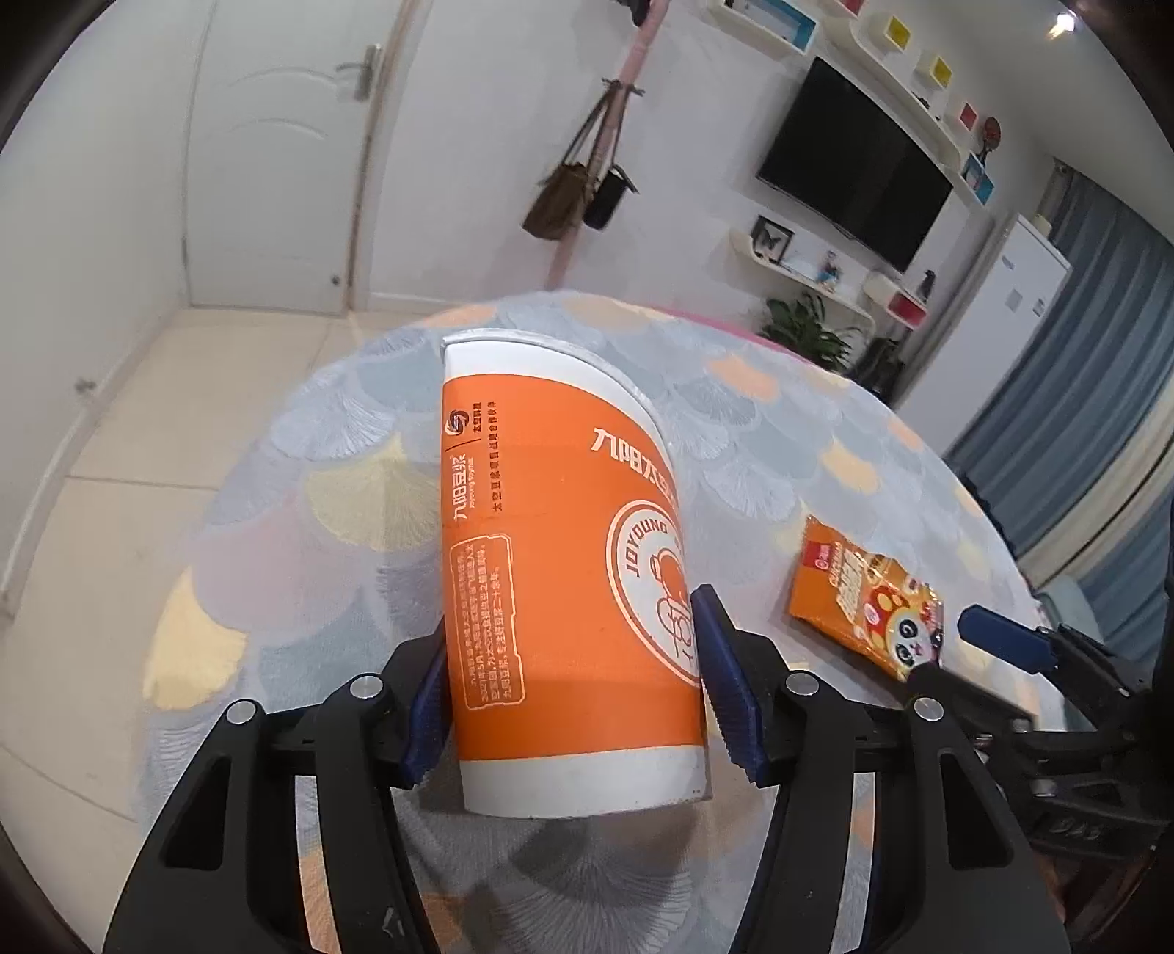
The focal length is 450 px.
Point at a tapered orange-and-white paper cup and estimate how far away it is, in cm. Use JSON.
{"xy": [558, 588], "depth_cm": 8.7}
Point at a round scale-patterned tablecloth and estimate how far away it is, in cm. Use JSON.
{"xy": [331, 514], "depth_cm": 14.4}
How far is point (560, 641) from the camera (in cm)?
8.3
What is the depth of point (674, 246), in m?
1.58
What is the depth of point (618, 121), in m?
0.99
